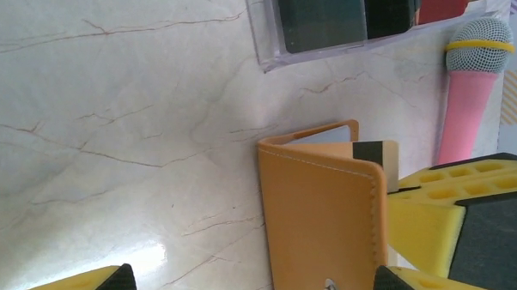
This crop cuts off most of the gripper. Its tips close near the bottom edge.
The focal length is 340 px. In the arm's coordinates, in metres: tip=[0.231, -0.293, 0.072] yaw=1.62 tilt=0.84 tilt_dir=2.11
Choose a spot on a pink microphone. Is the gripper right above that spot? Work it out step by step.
Pink microphone: pixel (481, 48)
Where the gripper would land: (153, 237)
Error right in the picture ≈ 0.283 m
Error up in the picture ≈ 0.107 m
Picture right, in the arm's axes = (cos(yaw), sin(yaw)) = (cos(1.62), sin(1.62)) = (-0.049, 0.999)
Picture up, in the arm's axes = (-sin(yaw), cos(yaw)) = (-0.999, -0.049)
Move = error right × picture right + error up × picture up = 0.283 × (-0.049, 0.999) + 0.107 × (-0.999, -0.049) = (-0.121, 0.277) m
New position = tip + move = (0.231, -0.293) + (-0.121, 0.277) = (0.110, -0.016) m
Distance to move = √((-0.121)² + 0.277²) = 0.302 m
Lined up (within 0.02 m)? 0.302 ≥ 0.02, so no
